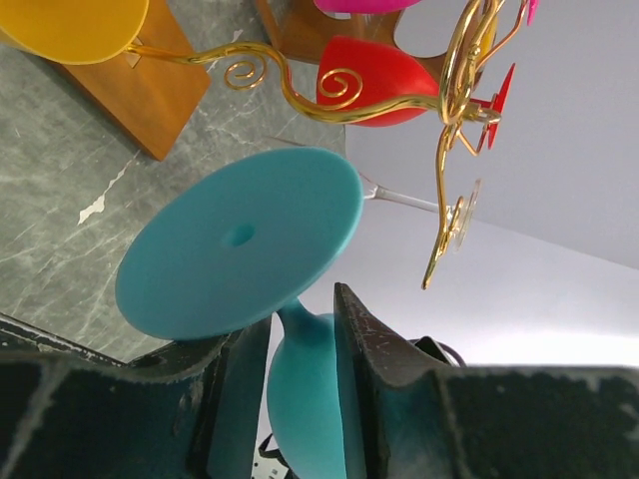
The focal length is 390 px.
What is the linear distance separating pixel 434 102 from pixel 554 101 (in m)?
0.606

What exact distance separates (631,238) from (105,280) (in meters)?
1.063

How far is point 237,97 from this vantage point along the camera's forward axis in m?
0.559

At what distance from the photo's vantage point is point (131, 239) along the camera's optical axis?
46.2cm

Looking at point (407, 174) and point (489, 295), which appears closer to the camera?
point (489, 295)

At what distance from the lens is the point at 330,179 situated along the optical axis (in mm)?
115

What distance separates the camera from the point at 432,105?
0.267 meters

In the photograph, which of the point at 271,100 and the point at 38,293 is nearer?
the point at 38,293

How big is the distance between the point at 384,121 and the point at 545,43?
48.7cm

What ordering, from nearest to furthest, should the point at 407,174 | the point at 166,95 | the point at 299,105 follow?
the point at 299,105 < the point at 166,95 < the point at 407,174

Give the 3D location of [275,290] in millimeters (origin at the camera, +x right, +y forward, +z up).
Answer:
(-11, 95, -12)

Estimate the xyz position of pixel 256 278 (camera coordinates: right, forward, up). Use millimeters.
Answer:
(-16, 100, -9)

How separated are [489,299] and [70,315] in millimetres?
891

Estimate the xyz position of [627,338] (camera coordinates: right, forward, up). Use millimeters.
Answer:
(715, 893, -224)

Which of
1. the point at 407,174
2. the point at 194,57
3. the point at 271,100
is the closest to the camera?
the point at 194,57

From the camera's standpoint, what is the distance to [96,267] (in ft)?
1.407

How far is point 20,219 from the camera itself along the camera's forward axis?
33.7cm

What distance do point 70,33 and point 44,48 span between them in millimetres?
21

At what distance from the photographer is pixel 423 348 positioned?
1.162 feet

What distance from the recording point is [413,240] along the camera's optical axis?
1073 mm

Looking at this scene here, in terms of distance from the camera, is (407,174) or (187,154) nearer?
(187,154)

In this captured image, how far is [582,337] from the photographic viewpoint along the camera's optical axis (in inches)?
35.64

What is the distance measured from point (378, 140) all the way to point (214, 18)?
621 millimetres
